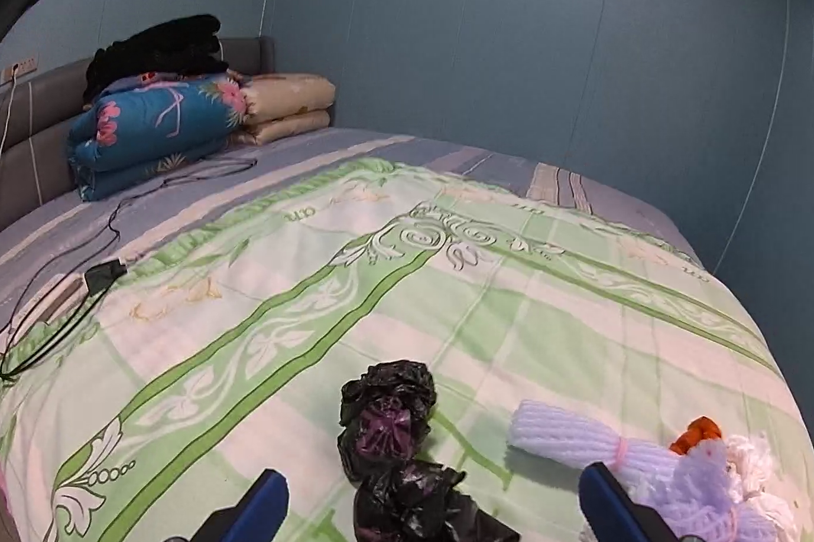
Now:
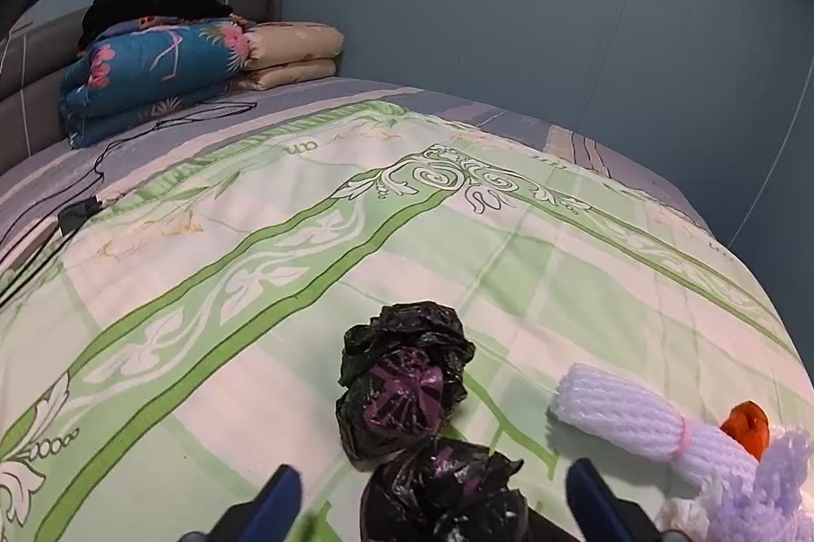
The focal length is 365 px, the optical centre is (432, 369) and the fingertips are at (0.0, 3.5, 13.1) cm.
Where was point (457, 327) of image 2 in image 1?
[426, 379]
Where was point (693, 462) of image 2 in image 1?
[627, 472]
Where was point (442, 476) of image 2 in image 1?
[408, 484]
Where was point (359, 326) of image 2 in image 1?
[352, 382]
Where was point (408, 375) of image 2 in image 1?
[385, 416]
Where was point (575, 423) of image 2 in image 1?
[522, 447]
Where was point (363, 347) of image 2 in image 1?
[355, 397]
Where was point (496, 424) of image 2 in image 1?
[462, 450]
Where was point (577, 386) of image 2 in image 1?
[521, 418]
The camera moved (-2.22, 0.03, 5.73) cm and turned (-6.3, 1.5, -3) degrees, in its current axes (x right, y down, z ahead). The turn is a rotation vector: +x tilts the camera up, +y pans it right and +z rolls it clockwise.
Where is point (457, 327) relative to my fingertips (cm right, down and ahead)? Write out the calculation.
Same point in image 1: (426, 379)
Lens distortion: small
Without the rotation = (426, 379) rotated by (6.3, -1.5, 3) degrees = (417, 338)
Shift in x = 417 − 457 = -40 px
Pixels from centre = 417 − 432 = -15 px
Depth = (focal length × move right − pixels from centre × move ahead) / shift = (365 × (-2.22) − (-15) × 5.73) / (-40) = (-810.3 − (-85.95)) / (-40) = -724.35 / (-40) = 18.1 cm
Right of the camera = (x − centre x) × depth / focal length = (457 − 432) × 18.1 / 365 = 1.2 cm
Down from the camera = (y − centre y) × depth / focal length = (327 − 369) × 18.1 / 365 = -2.1 cm
From the fingertips = (right, down, depth) − fingertips = (1.2, -2.1, 18.1) − (0.0, 3.5, 13.1) = (1.2, -5.6, 5.0) cm
If I closed now, would that point be between the fingertips? no
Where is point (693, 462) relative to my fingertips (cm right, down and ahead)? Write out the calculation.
Same point in image 1: (627, 472)
Lens distortion: too large to triangulate
Depth ≈ 14.9 cm
Right of the camera ≈ 13.5 cm
Down from the camera ≈ 4.9 cm
From the fingertips = (right, down, depth) − fingertips = (13.5, 4.9, 14.9) − (0.0, 3.5, 13.1) = (13.5, 1.4, 1.8) cm
If I closed now, would that point be between the fingertips? no
